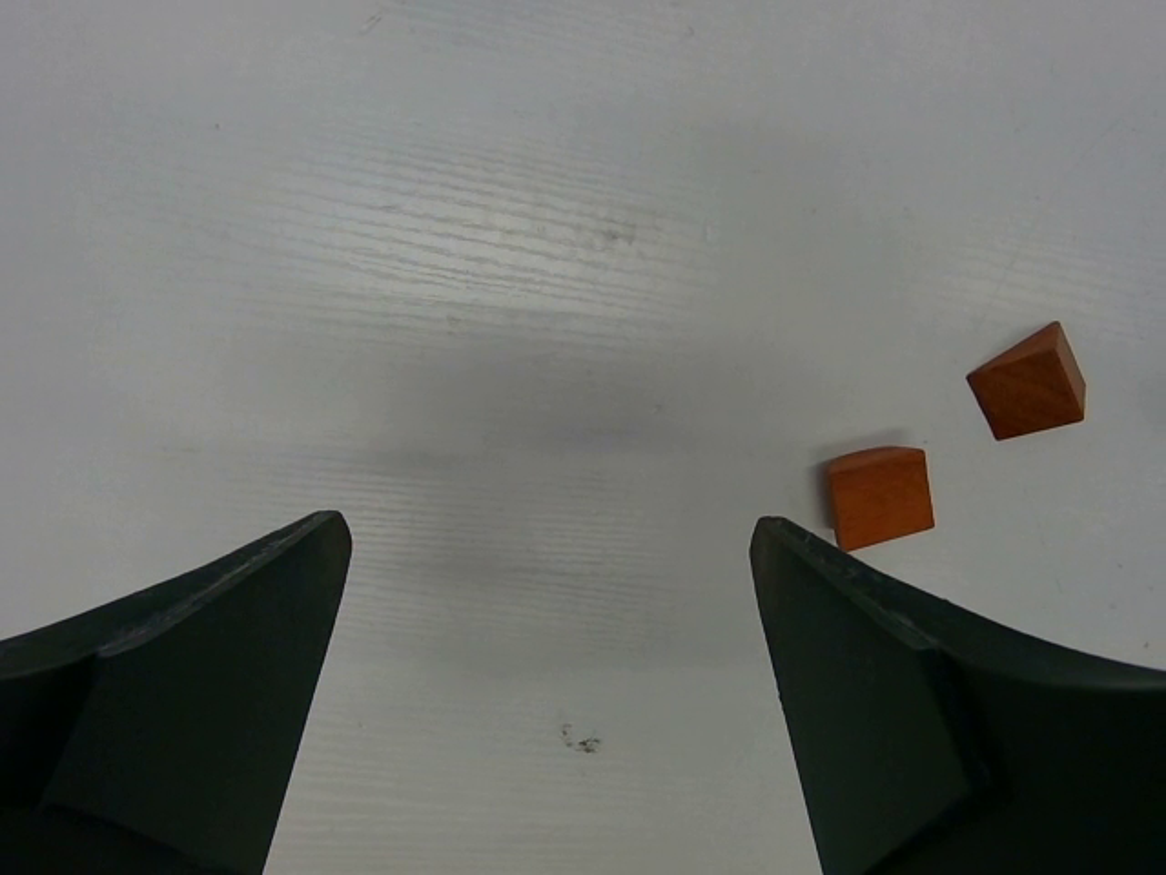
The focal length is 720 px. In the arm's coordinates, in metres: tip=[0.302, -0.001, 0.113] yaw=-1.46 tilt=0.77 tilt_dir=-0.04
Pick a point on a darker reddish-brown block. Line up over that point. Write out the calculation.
Darker reddish-brown block: pixel (1030, 391)
Spot straight below the gripper: (519, 461)
Error right in the picture ≈ 0.181 m
Error up in the picture ≈ 0.024 m
Picture right, in the arm's axes = (cos(yaw), sin(yaw)) = (cos(-1.46), sin(-1.46)) = (0.111, -0.994)
Picture up, in the arm's axes = (-sin(yaw), cos(yaw)) = (0.994, 0.111)
Move = error right × picture right + error up × picture up = 0.181 × (0.111, -0.994) + 0.024 × (0.994, 0.111) = (0.044, -0.177) m
Target = tip + move = (0.302, -0.001) + (0.044, -0.177) = (0.346, -0.178) m
Length of the move = √(0.044² + (-0.177)²) = 0.182 m
Lined up before the move (within 0.02 m)? 0.182 ≥ 0.02, so no
